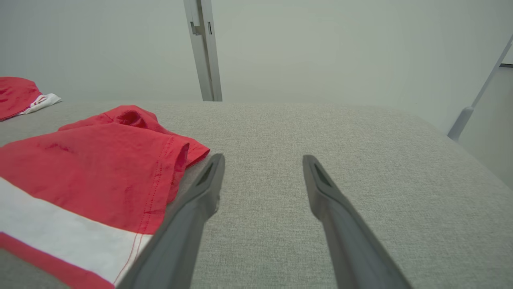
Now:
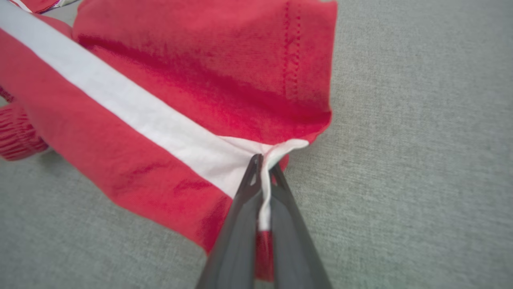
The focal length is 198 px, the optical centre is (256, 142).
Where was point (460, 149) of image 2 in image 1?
[280, 198]
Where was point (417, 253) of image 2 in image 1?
[252, 251]
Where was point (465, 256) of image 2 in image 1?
[275, 249]
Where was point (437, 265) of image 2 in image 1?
[261, 255]
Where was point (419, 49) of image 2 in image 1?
[272, 146]
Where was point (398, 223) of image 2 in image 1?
[245, 238]
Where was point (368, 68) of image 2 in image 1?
[243, 159]
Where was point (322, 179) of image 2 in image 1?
[210, 223]
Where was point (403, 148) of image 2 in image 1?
[253, 201]
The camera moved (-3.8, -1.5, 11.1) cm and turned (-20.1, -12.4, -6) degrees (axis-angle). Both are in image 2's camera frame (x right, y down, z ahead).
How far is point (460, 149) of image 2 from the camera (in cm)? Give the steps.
In image 1: (280, 198)
Lens distortion: too large to triangulate
Depth ~ 10.1 cm
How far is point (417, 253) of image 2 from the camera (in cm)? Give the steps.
In image 1: (252, 251)
Lens distortion: too large to triangulate
Depth ~ 8.0 cm
